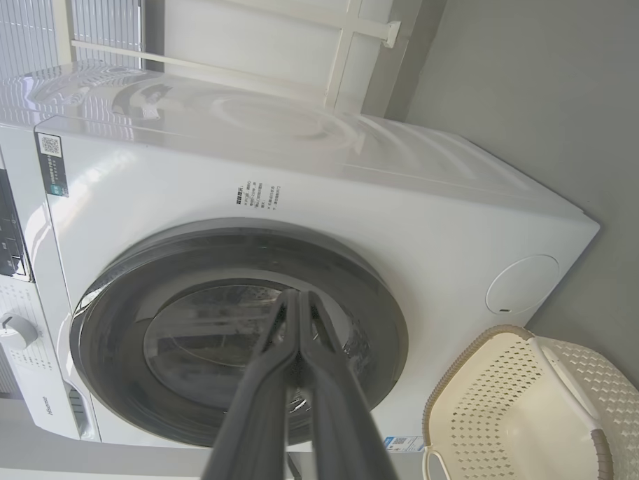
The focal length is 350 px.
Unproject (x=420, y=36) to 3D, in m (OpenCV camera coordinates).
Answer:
(0.287, -0.585, 1.067)

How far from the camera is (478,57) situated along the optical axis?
86.2cm

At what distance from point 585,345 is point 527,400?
0.134 meters

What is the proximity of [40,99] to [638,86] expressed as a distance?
30.42 inches

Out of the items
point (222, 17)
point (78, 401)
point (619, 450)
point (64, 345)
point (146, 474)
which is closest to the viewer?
point (619, 450)

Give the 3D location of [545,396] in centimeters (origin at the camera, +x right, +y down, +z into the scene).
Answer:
(35.1, 24.4, 53.6)

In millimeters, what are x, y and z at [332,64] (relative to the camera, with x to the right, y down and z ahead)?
(40, -590, 1224)

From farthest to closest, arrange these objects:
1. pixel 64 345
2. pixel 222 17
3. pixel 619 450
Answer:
pixel 222 17, pixel 64 345, pixel 619 450

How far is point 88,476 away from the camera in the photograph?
1.465 meters

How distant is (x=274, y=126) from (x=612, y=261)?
511mm

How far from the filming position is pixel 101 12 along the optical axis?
108.6 cm

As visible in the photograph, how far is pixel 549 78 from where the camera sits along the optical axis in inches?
25.65

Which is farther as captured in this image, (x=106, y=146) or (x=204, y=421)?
(x=204, y=421)

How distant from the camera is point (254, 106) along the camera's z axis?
64.4 cm

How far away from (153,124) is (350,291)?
1.015ft

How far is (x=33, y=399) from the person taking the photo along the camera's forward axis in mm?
515

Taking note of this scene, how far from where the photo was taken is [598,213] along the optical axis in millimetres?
519

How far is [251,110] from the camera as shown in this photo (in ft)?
2.013

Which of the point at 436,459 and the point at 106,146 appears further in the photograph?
the point at 436,459

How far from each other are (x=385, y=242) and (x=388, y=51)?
0.998 m

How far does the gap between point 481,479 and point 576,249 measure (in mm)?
384

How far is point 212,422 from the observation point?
0.570m
